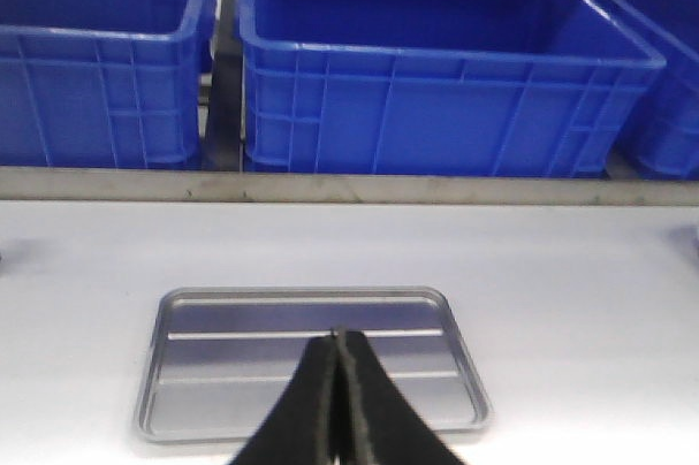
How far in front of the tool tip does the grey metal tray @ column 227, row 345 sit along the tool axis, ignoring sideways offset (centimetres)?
27.2 cm
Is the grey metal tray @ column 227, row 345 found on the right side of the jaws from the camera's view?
No
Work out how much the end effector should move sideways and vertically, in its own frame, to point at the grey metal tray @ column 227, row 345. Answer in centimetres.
8.0 cm left; 16.7 cm down
